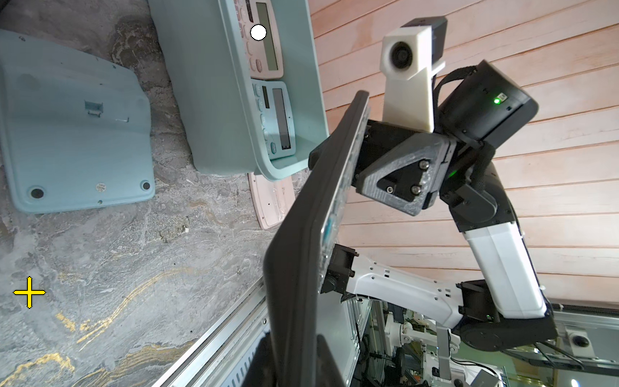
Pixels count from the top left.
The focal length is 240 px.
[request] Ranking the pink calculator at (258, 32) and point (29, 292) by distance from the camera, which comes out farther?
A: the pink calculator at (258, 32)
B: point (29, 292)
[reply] A
